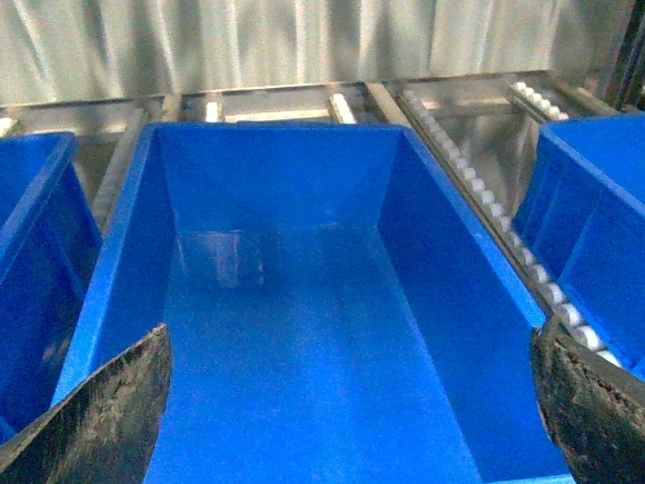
please estimate depth for the box near [289, 307]
22.4 inches

the point at [168, 165] vs the point at [60, 267], which is further away
the point at [168, 165]

Which is farther from the spot the photo was taken from, the point at [433, 164] or the point at [329, 96]?
the point at [329, 96]

dist the point at [399, 274] to the box near [289, 307]?
6.6 inches

What's the z-distance of the point at [399, 274] from the camera?
24.8 inches

Measure the point at [60, 267] to the point at [449, 234], straight line.
16.8 inches

I want to know how far the point at [433, 164] is from the point at [222, 383].
14.1 inches

How far away does the point at [449, 234] sit from the point where this was shot?
19.4 inches

